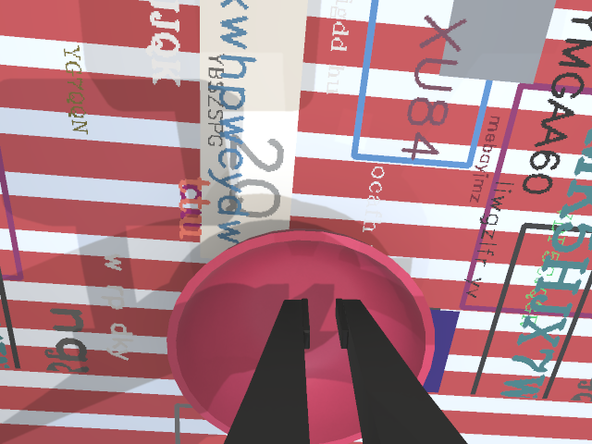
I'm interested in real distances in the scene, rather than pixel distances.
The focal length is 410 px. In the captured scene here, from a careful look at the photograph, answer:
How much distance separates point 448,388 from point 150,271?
13.3 centimetres

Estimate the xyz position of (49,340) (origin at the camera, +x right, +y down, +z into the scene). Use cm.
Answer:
(-9.9, 4.8, 16.4)

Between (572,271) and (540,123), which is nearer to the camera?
(540,123)

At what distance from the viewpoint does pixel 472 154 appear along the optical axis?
13.9 cm

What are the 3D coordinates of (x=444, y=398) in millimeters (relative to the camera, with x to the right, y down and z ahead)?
(64, 77, 177)

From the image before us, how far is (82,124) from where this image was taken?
0.438ft

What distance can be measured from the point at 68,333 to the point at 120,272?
0.04 meters

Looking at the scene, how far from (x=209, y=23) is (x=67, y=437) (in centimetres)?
18.4

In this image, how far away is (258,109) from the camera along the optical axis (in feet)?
0.43

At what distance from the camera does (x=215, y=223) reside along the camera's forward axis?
0.15m

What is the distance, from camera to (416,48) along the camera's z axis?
0.13 meters

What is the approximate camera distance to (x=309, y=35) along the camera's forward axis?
0.12 meters

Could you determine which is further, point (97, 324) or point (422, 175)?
point (97, 324)

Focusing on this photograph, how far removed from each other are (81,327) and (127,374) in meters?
0.03

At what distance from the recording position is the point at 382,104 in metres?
0.13

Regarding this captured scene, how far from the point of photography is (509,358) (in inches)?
6.69

